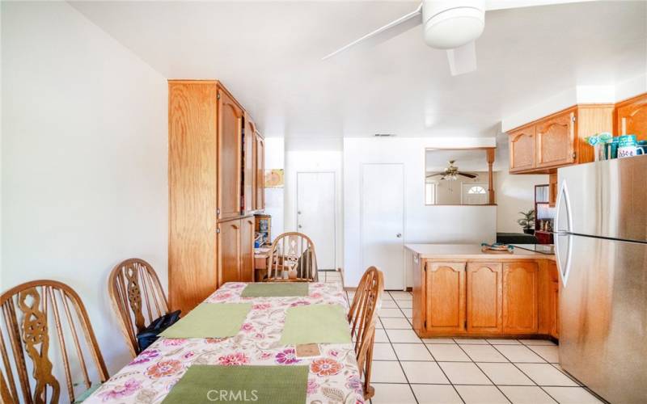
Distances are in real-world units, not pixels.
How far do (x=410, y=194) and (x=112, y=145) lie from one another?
11.6 feet

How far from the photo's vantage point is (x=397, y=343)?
247cm

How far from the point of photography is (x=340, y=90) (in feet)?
7.04

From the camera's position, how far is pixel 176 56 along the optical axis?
63.9 inches

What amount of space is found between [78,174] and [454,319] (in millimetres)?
3013

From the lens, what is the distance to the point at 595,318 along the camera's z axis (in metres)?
1.76

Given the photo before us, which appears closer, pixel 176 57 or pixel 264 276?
pixel 176 57

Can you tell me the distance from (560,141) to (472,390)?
7.23 ft

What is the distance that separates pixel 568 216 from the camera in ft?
6.40

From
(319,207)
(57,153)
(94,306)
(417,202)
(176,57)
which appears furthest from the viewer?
(319,207)

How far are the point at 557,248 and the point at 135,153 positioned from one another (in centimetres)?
307

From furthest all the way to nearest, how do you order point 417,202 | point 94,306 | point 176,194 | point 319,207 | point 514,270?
point 319,207 → point 417,202 → point 514,270 → point 176,194 → point 94,306

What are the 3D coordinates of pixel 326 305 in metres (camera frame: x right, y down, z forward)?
(0.02, 0.58, 1.48)

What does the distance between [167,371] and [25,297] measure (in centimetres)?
60

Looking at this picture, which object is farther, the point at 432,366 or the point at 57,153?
the point at 432,366

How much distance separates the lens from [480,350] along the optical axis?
2.39m

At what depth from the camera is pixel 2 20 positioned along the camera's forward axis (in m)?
0.96

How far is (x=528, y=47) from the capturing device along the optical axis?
1.53 metres

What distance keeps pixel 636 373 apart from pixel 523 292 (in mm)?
1011

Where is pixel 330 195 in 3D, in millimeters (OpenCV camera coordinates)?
(127, -112, 4906)

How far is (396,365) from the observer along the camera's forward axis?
7.03 feet

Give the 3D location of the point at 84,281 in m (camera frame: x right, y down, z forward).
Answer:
(-1.17, 0.39, 1.29)

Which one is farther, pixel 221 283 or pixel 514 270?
pixel 514 270
